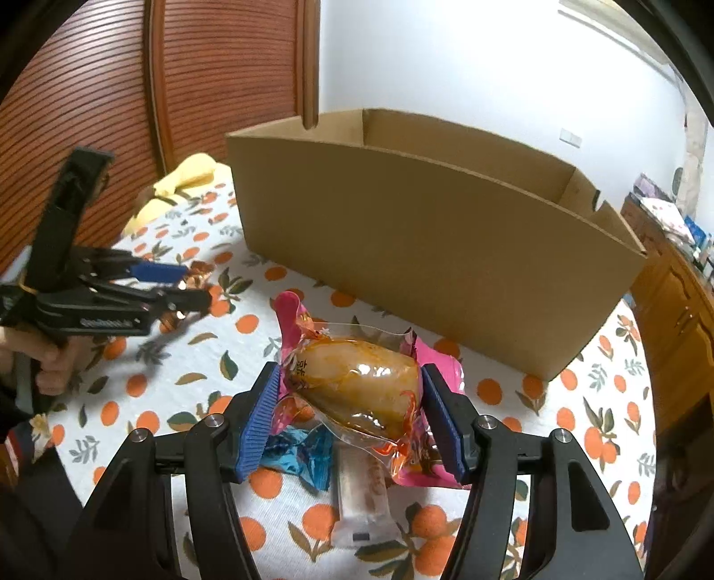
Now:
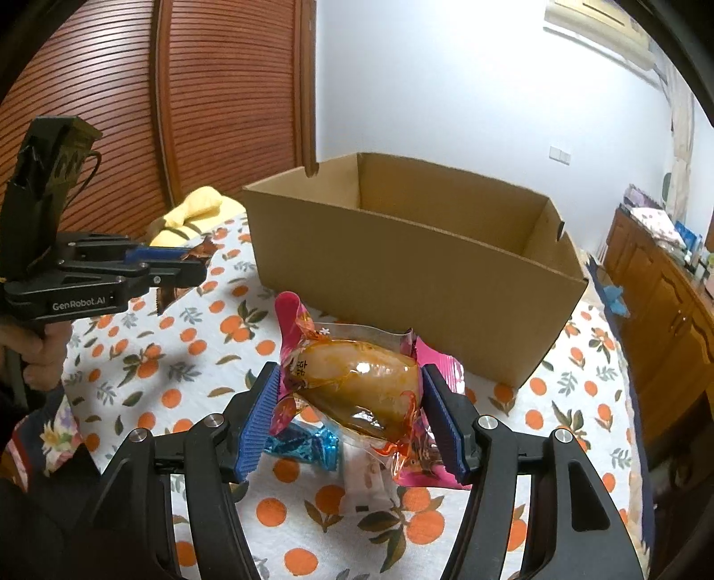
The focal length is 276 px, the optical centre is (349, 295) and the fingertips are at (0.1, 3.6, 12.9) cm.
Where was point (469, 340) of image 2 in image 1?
[498, 322]
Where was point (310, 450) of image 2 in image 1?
[296, 460]
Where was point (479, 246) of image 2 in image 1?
[518, 194]
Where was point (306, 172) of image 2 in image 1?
[304, 124]
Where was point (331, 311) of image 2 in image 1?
[328, 280]
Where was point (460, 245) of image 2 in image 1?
[493, 194]
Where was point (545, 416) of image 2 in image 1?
[577, 415]
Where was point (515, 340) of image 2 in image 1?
[554, 323]
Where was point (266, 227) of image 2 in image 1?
[253, 182]
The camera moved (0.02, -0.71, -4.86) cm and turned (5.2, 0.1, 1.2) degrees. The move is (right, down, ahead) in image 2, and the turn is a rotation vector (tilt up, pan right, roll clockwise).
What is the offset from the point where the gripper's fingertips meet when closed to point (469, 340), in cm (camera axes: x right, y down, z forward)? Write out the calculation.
Match in image 1: (498, 322)
Lens distortion: too large to triangulate
Depth ≈ 20.1 cm
Right of the camera ≈ 9.5 cm
Down from the camera ≈ 3.6 cm
From the fingertips = (right, down, depth) - fingertips = (9.5, 3.6, 20.1) - (0.1, 3.6, 12.9) = (9.4, 0.0, 7.2) cm
Would closing now pinch that exact spot? no
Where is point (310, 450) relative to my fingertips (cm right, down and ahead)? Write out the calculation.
Match in image 1: (296, 460)
Lens distortion: large, but it mostly cancels out here
With the camera's turn undone = (296, 460) rotated by (-5.2, -0.1, -1.2) degrees = (296, 497)
Parallax in y = 497 - 450 = 47 px
Pixels from centre = 497 - 295 = 202 px
Depth = (focal length × move down - pixels from centre × move ahead) / parallax = (276 × (-0.71) - 202 × (-4.86)) / 47 = (-195.96 - (-981.72)) / 47 = 785.76 / 47 = 16.7 cm
Right of the camera ≈ -2.7 cm
Down from the camera ≈ 10.7 cm
From the fingertips = (right, down, depth) - fingertips = (-2.7, 10.7, 16.7) - (0.1, 3.6, 12.9) = (-2.8, 7.1, 3.8) cm
Would closing now pinch that exact spot? no
